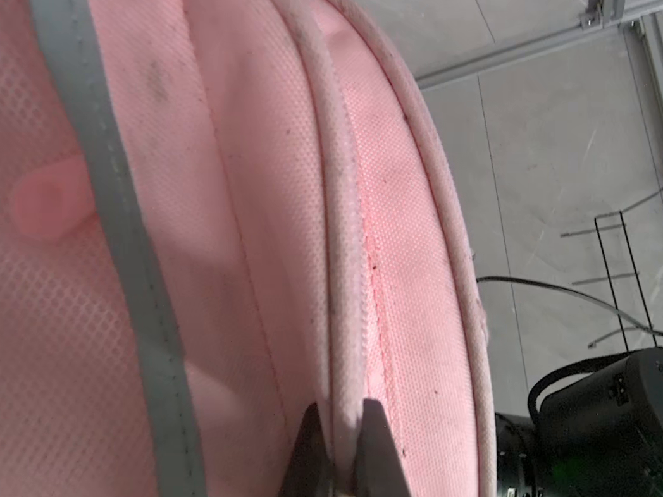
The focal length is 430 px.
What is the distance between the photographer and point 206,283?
0.089 m

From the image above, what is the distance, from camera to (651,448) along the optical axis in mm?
185

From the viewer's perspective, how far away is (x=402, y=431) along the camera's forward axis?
10.4 cm

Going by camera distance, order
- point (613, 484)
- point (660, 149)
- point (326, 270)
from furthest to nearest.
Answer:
point (660, 149), point (613, 484), point (326, 270)

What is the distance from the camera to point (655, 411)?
0.596 feet

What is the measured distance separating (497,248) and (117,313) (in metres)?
0.811

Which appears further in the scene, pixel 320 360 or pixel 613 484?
pixel 613 484

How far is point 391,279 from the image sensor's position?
0.340ft

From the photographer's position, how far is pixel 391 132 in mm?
101

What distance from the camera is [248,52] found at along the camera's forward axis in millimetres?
76

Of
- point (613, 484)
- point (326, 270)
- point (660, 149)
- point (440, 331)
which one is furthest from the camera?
point (660, 149)

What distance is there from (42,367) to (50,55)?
5.4 cm

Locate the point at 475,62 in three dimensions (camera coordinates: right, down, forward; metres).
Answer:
(0.289, -0.349, 0.805)

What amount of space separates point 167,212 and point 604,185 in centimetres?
81.2

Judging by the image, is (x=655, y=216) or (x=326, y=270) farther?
(x=655, y=216)

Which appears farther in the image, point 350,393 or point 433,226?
point 433,226

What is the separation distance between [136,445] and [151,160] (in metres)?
0.052

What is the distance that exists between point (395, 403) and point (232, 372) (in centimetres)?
3.8

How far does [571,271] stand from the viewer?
746mm

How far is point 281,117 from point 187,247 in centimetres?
3.2

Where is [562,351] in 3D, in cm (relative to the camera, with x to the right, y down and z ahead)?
(40.5, 16.4, 75.7)

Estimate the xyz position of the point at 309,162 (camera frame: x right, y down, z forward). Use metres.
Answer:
(-0.004, -0.015, 0.075)

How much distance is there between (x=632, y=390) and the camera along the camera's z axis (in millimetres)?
187
